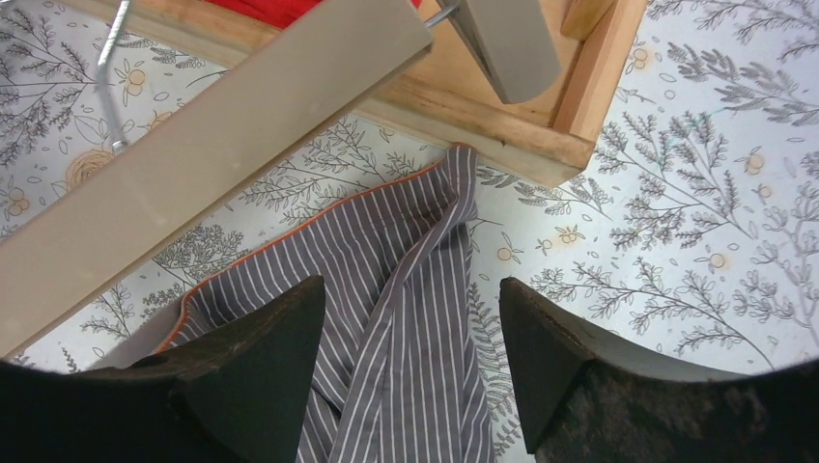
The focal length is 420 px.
1. What's the fingertip-to-target distance if the target is the underwear (cm)?
8.4
2. For alignment with the bar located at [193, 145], would you move the gripper left or right?
left
3. Guess how far the bar is from the lens. I need it in cm.
12.1
4. With 6 centimeters more along my pointing direction, would I still be short of the grey clip? Write 1 for yes and 0 for no.
0
